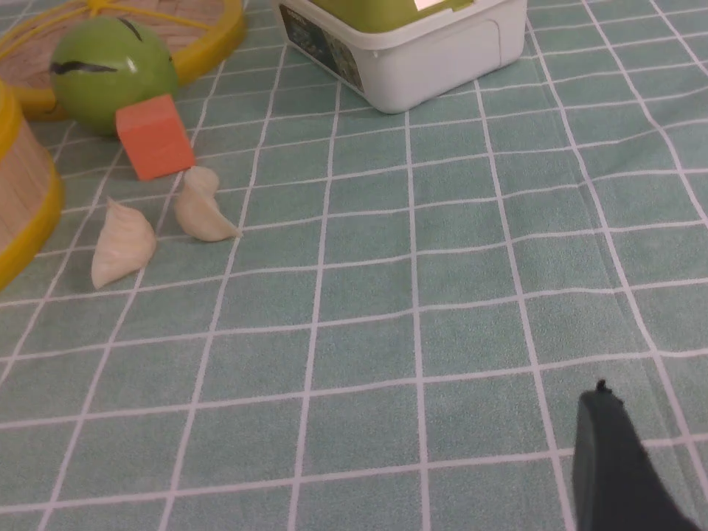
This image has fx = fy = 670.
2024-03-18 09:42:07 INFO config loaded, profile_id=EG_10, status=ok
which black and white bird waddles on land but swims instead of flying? a penguin
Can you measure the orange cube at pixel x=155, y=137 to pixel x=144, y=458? 21.2 cm
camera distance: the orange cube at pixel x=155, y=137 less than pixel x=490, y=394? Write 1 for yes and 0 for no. 0
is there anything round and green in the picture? yes, there is
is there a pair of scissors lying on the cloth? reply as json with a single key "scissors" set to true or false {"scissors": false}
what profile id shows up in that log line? the profile id is EG_10.
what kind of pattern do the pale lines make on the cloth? a grid of squares
